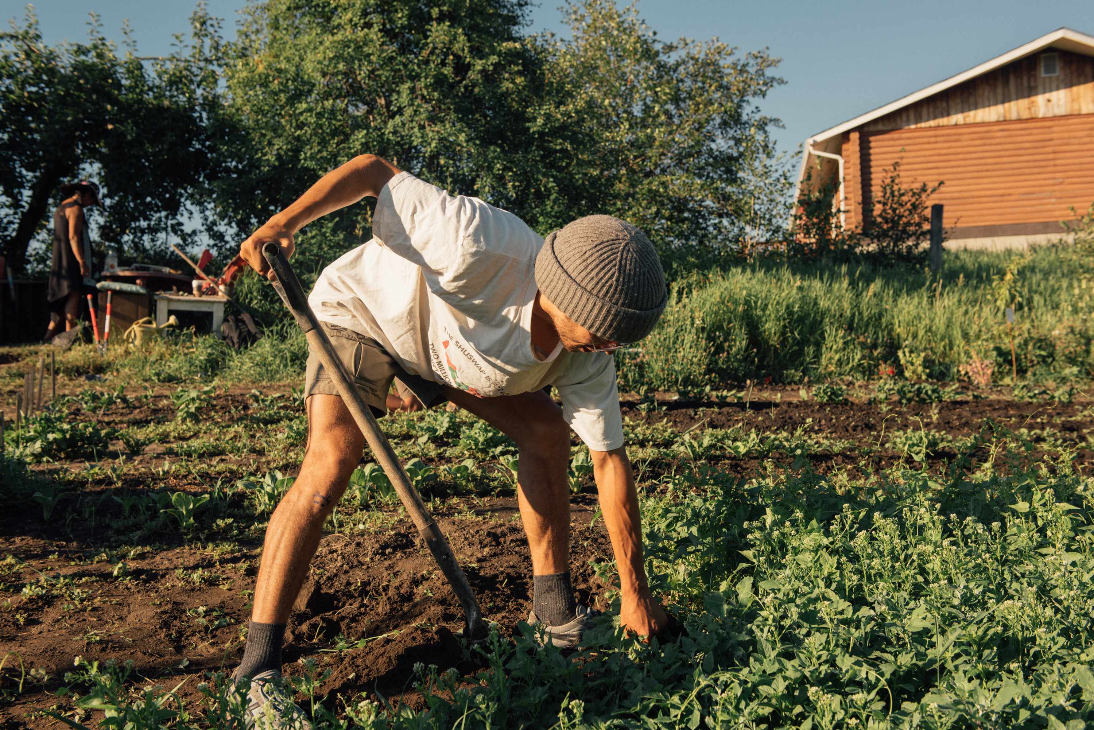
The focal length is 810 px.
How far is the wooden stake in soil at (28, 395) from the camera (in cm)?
545.3
